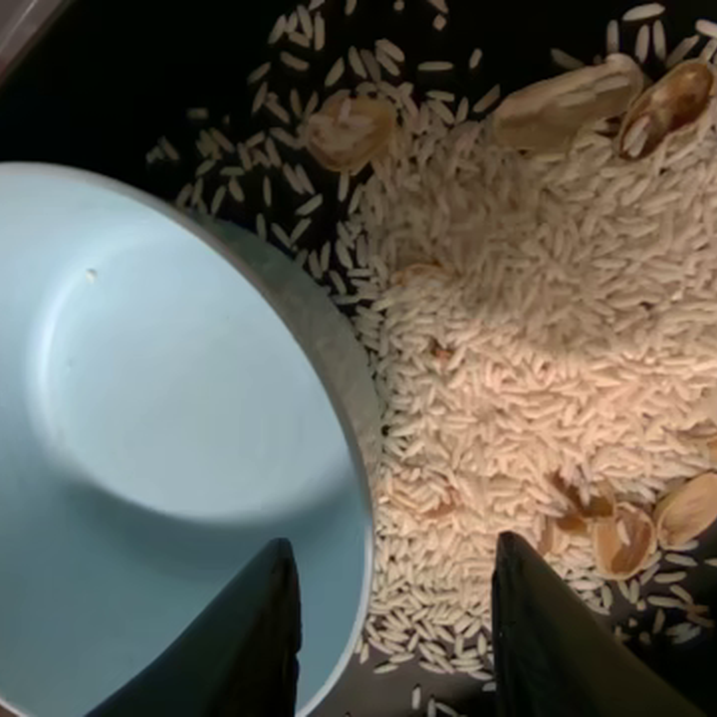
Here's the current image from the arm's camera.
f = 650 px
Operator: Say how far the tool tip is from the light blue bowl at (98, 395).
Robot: 4.2 inches
